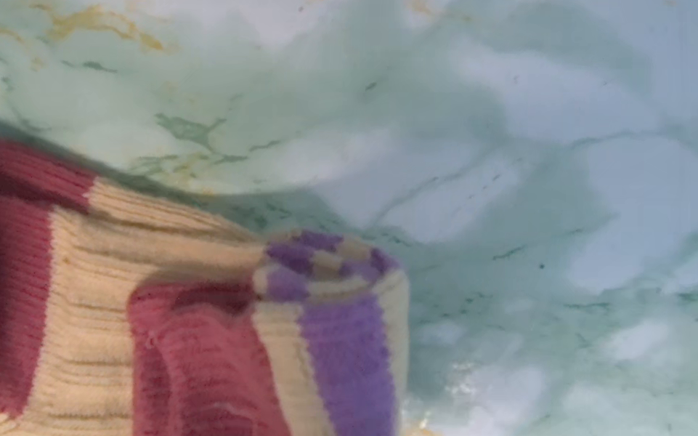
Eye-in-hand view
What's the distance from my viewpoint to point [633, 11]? 0.118 m
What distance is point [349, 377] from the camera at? 0.071 m
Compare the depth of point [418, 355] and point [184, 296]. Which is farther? point [418, 355]
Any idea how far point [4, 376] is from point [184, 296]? 0.050 m
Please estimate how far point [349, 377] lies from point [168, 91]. 0.079 m
